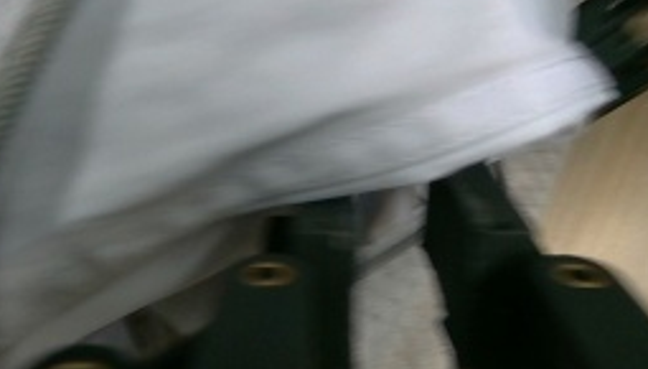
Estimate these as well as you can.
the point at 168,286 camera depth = 4.4 inches
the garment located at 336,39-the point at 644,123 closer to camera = the garment located at 336,39
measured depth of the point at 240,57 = 3.6 inches
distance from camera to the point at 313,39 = 3.5 inches
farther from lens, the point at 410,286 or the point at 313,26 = the point at 410,286
